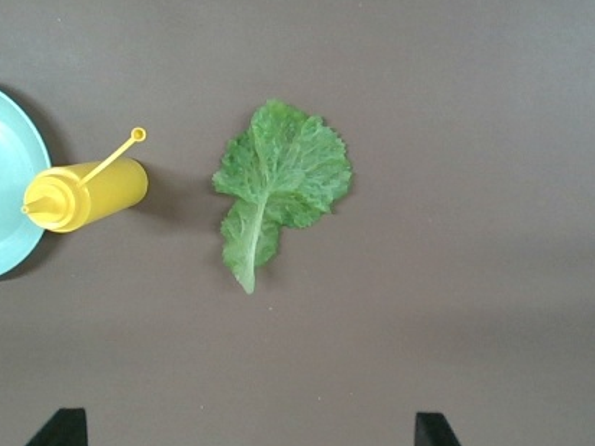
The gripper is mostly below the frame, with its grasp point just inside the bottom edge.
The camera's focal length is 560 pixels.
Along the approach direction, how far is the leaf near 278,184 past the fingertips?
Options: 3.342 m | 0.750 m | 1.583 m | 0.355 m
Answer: 0.355 m
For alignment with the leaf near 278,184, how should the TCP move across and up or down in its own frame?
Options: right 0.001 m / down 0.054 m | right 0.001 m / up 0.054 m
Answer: right 0.001 m / up 0.054 m
